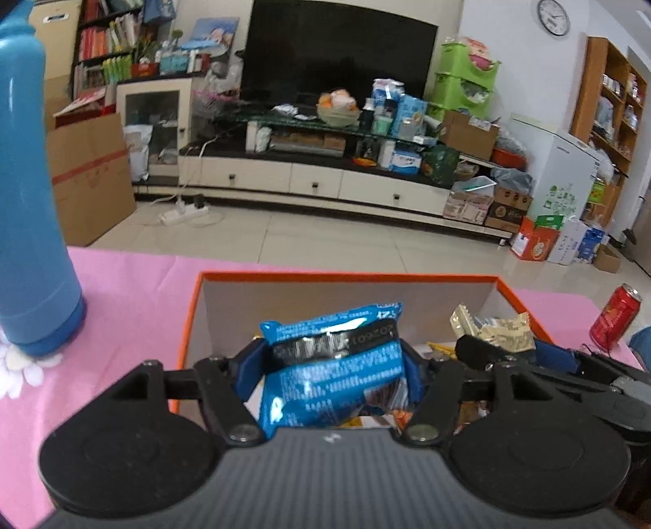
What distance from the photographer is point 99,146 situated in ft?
3.162

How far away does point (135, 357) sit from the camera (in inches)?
9.66

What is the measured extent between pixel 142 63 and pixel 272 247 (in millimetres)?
1261

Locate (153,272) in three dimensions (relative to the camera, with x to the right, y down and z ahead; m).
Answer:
(-0.245, 0.002, 0.356)

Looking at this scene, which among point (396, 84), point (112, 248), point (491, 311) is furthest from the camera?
point (396, 84)

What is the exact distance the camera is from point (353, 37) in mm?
1239

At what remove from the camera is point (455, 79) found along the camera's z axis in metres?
1.393

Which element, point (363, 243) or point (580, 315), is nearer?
point (580, 315)

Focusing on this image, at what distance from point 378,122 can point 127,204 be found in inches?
51.35

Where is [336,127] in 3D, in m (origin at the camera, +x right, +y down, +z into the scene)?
(0.009, -0.689, 1.347)

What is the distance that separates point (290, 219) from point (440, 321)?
4.038ft

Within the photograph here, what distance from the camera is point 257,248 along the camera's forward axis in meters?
1.191

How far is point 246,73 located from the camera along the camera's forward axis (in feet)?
4.420

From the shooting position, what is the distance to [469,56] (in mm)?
1299

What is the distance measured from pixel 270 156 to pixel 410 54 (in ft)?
3.070

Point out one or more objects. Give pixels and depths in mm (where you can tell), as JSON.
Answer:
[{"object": "blue snack packet", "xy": [325, 383], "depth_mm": 122}, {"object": "beige packet", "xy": [492, 330], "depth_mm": 171}, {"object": "open orange box", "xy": [346, 277], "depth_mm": 246}, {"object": "tall blue thermos", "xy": [29, 203]}, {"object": "red can", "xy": [614, 318]}, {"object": "pink tablecloth", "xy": [121, 293], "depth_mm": 311}]

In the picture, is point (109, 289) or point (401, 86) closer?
point (109, 289)

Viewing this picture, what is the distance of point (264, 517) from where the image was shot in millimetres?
37
